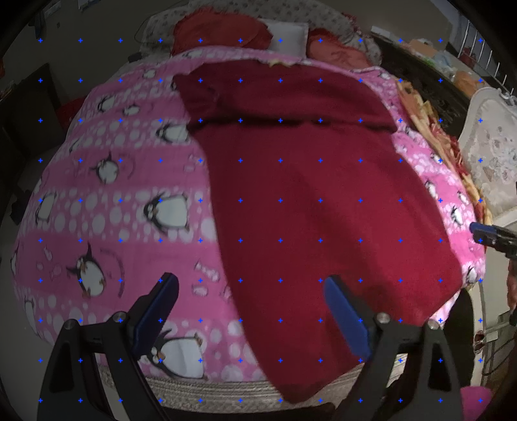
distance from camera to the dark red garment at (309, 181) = 216 millimetres
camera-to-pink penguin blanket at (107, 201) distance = 187 millimetres
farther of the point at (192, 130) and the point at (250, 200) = the point at (192, 130)
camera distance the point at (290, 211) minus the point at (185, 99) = -58 millimetres
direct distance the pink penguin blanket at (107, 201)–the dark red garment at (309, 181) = 239 millimetres
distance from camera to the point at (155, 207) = 196 millimetres
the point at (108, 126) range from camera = 231 millimetres
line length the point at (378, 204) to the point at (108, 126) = 412 millimetres
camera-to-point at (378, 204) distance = 211 millimetres
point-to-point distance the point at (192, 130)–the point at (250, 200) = 140 millimetres
